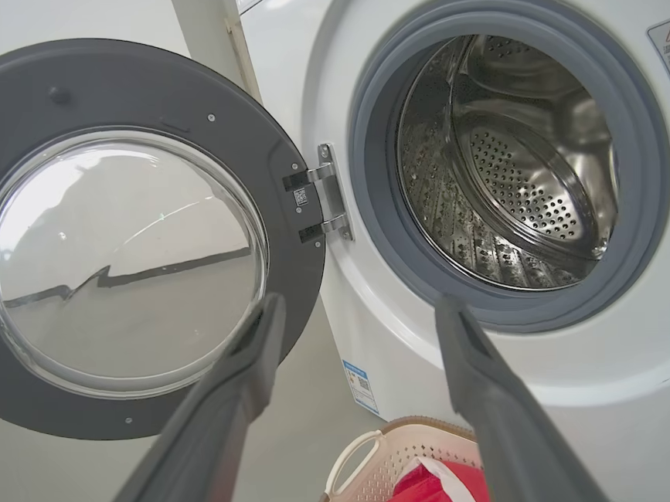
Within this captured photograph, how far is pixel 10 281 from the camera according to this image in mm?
361

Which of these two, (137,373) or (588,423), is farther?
(137,373)

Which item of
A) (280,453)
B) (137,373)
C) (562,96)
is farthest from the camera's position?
(280,453)

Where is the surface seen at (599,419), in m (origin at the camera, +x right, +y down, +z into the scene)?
(0.250, 0.160, 0.345)

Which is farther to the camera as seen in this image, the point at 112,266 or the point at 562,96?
the point at 562,96

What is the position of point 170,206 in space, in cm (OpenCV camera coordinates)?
(-17.6, -4.8, 40.8)

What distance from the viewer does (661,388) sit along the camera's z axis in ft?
0.959

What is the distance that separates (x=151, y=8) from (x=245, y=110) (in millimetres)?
1028

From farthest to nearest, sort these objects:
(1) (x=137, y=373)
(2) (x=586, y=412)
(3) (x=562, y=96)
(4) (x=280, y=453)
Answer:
(4) (x=280, y=453) → (3) (x=562, y=96) → (1) (x=137, y=373) → (2) (x=586, y=412)

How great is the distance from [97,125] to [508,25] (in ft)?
1.257

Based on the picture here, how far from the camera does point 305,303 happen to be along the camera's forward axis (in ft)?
1.725

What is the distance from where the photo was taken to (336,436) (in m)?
0.681

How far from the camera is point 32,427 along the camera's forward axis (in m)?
0.403

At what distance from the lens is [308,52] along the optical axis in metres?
0.419

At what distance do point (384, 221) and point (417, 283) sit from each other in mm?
92

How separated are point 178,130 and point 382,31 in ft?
0.773

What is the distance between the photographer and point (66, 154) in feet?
1.201

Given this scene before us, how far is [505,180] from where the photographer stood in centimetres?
65.6

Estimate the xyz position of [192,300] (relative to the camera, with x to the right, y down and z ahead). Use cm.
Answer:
(-16.3, 5.7, 44.0)

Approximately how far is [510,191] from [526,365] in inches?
14.20

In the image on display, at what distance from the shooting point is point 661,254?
10.63 inches

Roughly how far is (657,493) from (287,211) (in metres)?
0.480
